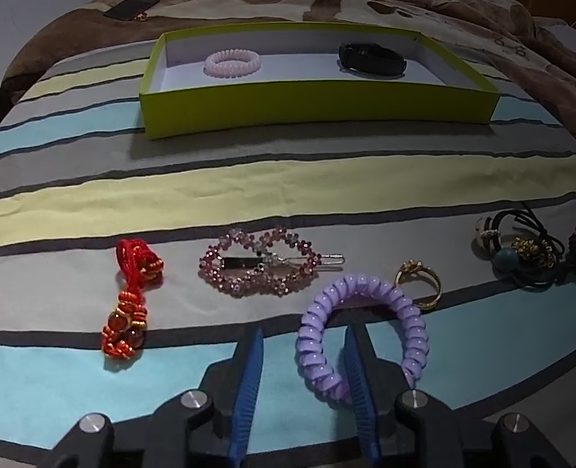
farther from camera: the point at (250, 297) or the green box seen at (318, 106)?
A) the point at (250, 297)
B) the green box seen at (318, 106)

B

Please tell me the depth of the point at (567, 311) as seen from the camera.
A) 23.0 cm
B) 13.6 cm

B

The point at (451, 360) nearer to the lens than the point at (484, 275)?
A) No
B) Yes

B

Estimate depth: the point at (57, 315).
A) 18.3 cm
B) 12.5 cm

B

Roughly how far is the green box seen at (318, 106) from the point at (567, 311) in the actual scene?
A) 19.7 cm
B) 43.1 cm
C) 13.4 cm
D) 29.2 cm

A

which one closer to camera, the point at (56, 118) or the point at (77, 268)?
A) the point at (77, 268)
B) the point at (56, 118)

A

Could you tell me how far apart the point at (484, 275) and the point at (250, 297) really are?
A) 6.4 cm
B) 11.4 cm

B

